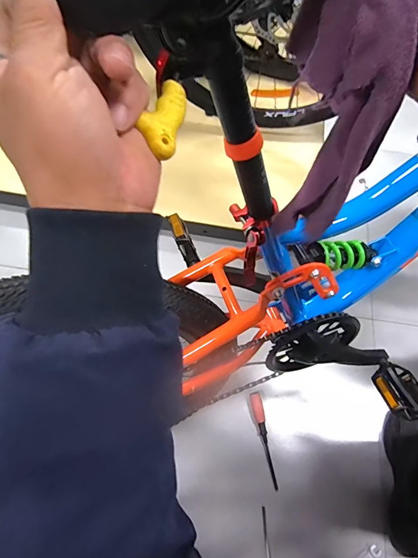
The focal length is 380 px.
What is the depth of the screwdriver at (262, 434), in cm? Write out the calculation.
Opposite edges: (253, 392), (274, 489)
Actual size across the view ≈ 22.3 cm
Apparent size = sqrt((274 - 253)^2 + (489 - 392)^2) = 99 px
Depth = focal length * actual size / apparent size = 380 * 22.3 / 99 = 85.6 cm
